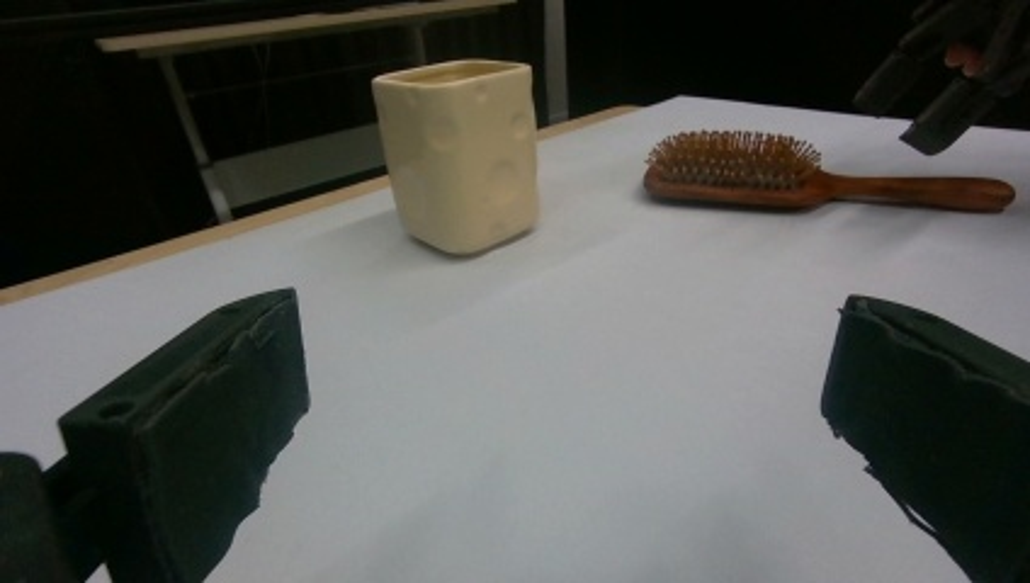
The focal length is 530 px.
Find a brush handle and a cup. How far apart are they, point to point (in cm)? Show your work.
Brush handle: at (982, 195), depth ≈ 34.7 cm
Cup: at (455, 112), depth ≈ 30.1 cm
Offset across the image ≈ 34.6 cm
Depth offset = 34.7 − 30.1 = 4.6 cm
Straight-line distance = √(offset across the image² + depth offset²) = √(34.6² + 4.6²) = 34.9 cm
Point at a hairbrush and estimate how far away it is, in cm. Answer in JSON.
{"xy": [751, 168], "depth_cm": 36.9}
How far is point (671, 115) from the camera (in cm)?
64.0
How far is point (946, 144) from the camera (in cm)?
31.4
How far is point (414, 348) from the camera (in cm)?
27.0
